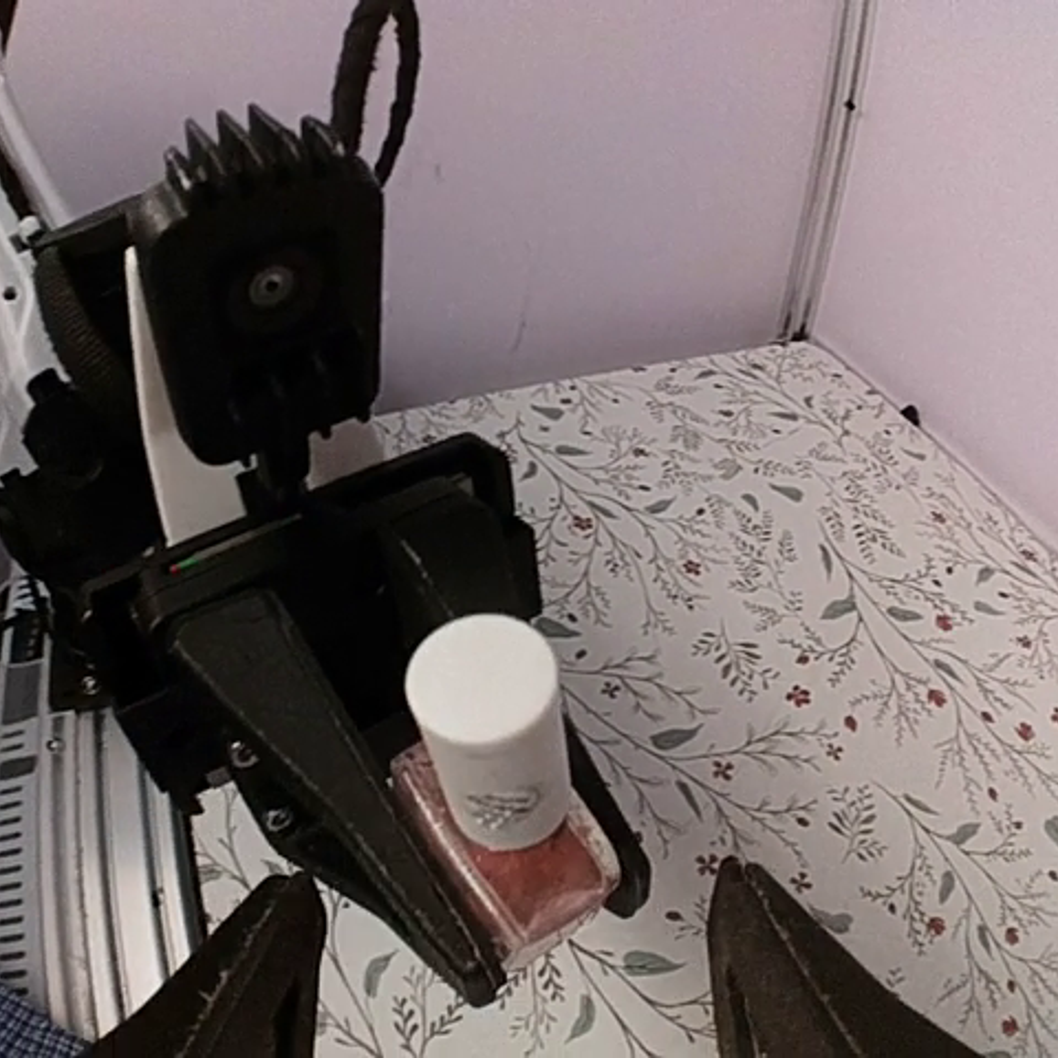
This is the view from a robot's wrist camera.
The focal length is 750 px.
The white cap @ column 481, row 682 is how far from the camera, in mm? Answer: Estimated at 73 mm.
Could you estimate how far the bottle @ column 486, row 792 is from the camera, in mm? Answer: 78 mm.
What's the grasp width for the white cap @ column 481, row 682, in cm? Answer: I'd estimate 1.4 cm.
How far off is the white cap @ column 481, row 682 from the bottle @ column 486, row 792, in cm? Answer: Approximately 1.4 cm.
